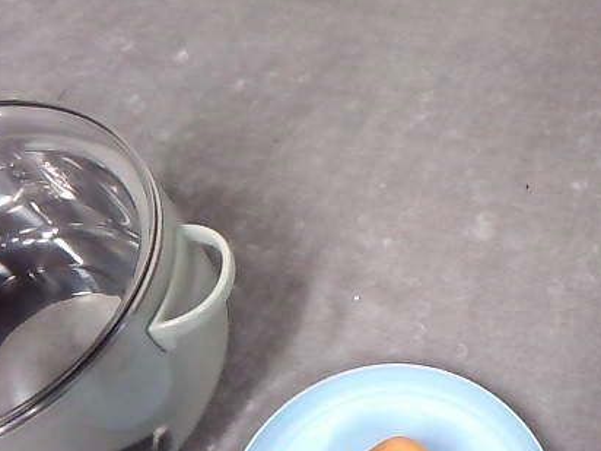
> Compared with panning left, does panning the camera right carry less or more chance of the lid blocking the middle of the view? Return JSON.
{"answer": "less"}
> Left or right: which direction should I push the lid to close its gap with the photo's centre line? Return JSON.
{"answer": "right"}
